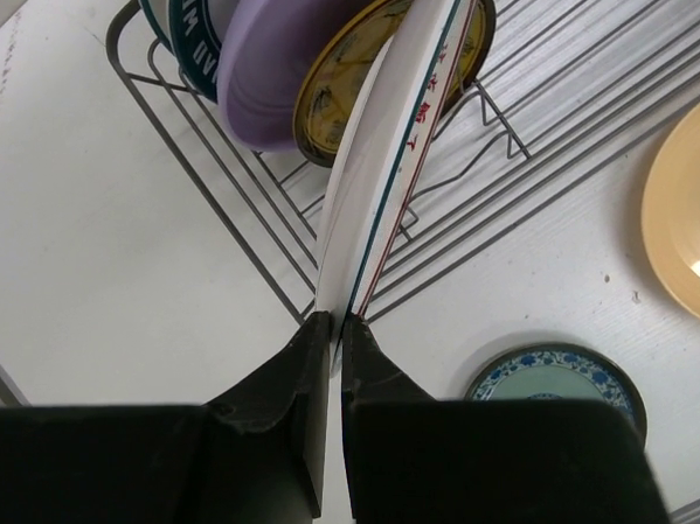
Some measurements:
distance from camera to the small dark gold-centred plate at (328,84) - 28.4 centimetres
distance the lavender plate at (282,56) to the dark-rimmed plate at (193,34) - 5.2 centimetres
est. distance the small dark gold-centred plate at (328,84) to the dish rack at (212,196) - 14.4 centimetres
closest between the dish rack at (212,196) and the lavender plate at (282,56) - the lavender plate
